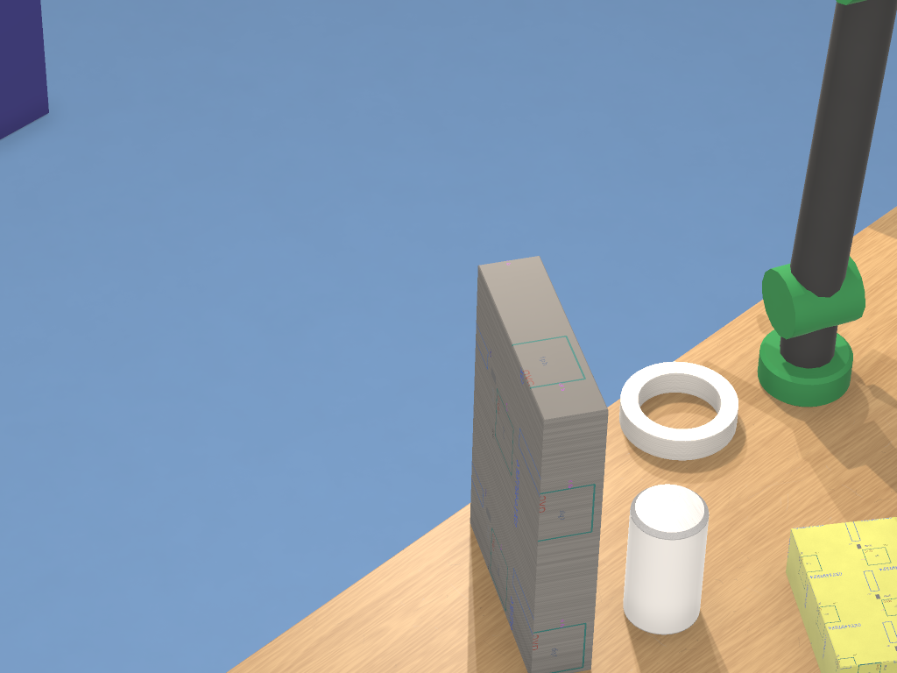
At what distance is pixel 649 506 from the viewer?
2.796 metres

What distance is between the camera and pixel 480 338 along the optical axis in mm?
2792

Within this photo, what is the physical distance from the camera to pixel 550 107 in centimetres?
489.0

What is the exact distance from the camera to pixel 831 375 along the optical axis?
305.7 cm

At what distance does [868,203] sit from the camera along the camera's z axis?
4.733 meters

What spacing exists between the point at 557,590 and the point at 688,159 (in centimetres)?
212.4

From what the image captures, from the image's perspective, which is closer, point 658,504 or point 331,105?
point 658,504

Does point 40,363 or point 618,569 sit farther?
point 40,363

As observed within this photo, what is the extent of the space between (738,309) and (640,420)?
1.551 metres

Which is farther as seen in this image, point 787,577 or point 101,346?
point 101,346

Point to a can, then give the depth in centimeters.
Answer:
(665, 559), 278.9 centimeters

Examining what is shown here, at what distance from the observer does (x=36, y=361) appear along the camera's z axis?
444.8cm

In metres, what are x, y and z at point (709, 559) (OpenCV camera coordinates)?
(0.228, 0.195, 2.924)

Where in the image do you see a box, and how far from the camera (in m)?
(537,465), 2.661 m

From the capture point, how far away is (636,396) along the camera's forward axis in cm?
304.7

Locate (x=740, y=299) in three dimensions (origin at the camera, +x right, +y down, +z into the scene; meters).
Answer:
(0.400, -0.051, 4.570)

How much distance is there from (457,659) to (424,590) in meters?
0.086

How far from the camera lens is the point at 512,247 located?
4645 mm

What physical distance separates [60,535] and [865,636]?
164.7 cm
